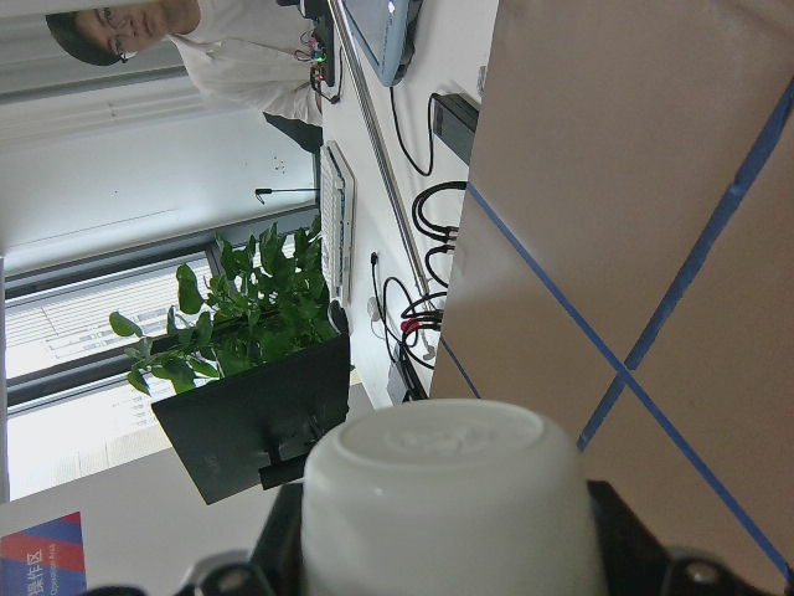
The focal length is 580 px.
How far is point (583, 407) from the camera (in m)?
0.49
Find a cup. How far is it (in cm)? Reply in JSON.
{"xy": [437, 497], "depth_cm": 10.3}
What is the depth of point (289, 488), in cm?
14.9
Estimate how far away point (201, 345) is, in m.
2.89
